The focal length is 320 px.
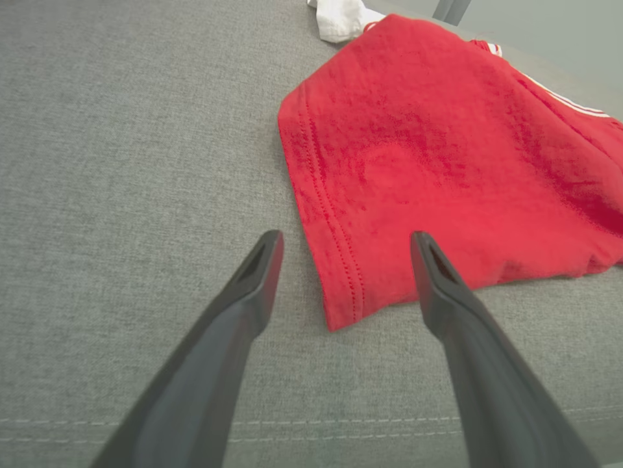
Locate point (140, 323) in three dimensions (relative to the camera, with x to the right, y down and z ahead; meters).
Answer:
(-0.070, 0.036, 0.135)

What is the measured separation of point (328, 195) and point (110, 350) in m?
0.12

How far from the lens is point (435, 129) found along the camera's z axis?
0.579 ft

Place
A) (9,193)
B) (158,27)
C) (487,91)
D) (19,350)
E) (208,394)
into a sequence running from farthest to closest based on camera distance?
(158,27) > (487,91) > (9,193) > (19,350) > (208,394)

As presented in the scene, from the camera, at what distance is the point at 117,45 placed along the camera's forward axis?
20.3 cm

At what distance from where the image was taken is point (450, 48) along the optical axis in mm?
174

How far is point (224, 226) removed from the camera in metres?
0.16

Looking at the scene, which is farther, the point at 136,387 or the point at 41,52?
the point at 41,52

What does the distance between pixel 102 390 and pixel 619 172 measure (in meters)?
0.31

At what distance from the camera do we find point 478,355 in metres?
0.06

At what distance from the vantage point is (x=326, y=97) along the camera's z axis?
0.17 meters

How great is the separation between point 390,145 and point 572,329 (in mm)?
155

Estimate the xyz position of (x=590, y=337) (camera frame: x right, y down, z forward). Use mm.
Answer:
(170, 63, 179)

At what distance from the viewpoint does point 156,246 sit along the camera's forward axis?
0.487ft

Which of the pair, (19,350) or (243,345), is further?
(19,350)

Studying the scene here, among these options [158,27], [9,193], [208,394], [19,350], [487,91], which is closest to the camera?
[208,394]

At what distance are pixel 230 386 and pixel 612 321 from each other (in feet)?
0.80

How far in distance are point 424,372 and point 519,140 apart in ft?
0.51

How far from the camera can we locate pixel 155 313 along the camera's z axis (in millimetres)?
138

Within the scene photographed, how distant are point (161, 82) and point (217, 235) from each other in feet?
0.36

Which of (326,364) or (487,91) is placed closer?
(326,364)

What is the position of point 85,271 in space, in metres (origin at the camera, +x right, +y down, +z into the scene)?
(-0.094, 0.016, 0.138)

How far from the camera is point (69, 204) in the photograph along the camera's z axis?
148 mm
